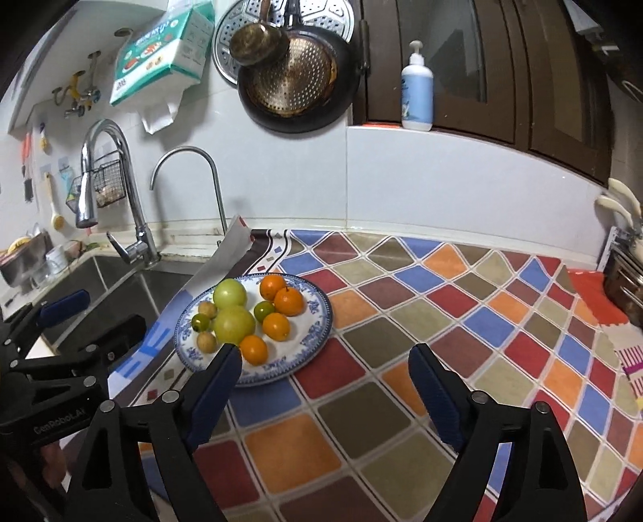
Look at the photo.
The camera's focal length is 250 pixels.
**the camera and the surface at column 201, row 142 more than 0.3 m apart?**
Yes.

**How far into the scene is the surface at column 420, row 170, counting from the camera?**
40.5 cm.

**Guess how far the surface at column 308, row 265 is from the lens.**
46.0 cm.

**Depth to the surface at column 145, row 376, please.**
24.1 cm.

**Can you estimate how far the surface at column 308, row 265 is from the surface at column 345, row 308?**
14.0 cm.

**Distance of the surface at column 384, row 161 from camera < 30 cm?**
No.

